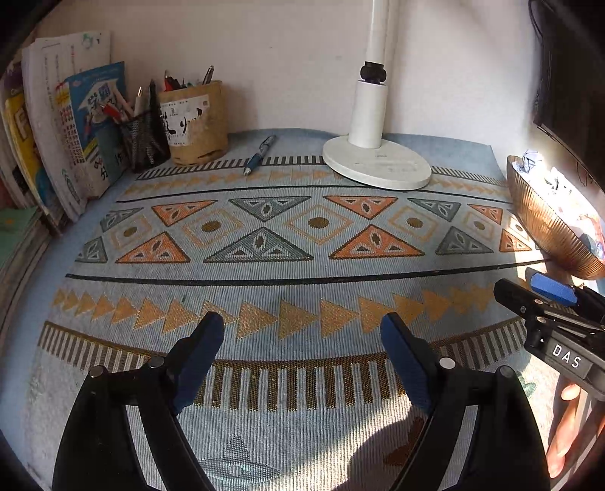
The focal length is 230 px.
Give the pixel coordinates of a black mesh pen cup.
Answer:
(146, 140)

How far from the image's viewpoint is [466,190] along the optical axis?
0.279 meters

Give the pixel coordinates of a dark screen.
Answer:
(571, 76)

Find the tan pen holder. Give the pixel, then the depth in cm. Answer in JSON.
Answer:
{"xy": [195, 123], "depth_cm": 25.8}

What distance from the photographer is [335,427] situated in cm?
9.8

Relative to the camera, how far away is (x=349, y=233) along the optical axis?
7.99 inches

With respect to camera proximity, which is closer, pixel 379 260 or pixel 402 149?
pixel 379 260

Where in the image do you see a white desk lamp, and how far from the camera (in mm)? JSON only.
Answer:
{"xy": [374, 166], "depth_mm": 266}

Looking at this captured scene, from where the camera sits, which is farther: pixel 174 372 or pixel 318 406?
pixel 318 406

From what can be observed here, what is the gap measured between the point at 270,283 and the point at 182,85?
0.323 m

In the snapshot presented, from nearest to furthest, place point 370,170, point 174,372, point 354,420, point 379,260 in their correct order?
point 174,372 → point 354,420 → point 379,260 → point 370,170

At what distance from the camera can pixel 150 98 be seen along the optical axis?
249mm

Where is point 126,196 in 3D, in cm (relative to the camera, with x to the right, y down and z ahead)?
(-24.6, -7.8, 25.5)

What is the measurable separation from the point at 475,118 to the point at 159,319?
59.3cm

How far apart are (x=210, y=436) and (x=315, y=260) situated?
0.471 feet

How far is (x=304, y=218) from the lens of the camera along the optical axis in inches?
8.52

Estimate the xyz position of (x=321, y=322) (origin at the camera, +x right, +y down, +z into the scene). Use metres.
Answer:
(0.014, 0.045, 0.144)

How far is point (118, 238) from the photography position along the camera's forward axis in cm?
19.6

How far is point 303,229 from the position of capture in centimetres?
20.6

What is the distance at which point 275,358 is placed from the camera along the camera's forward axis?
0.127m

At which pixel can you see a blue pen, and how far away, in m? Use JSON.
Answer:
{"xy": [260, 155], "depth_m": 0.303}

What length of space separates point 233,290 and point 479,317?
0.193 m
